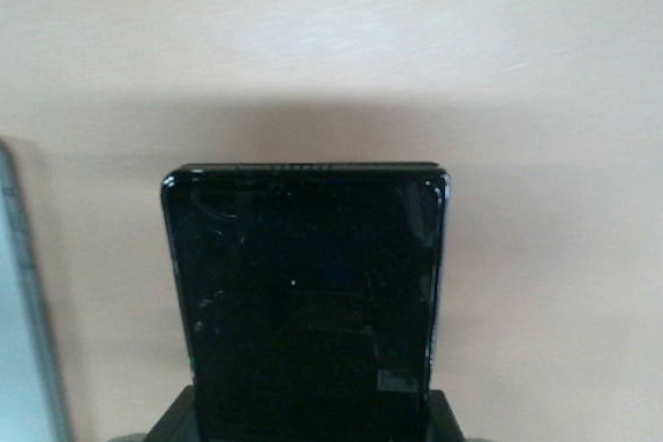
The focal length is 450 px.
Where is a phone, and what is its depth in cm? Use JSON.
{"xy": [307, 263], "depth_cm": 11.7}
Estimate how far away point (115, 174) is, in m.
0.173
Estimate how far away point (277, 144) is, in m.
0.169
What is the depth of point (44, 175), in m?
0.173
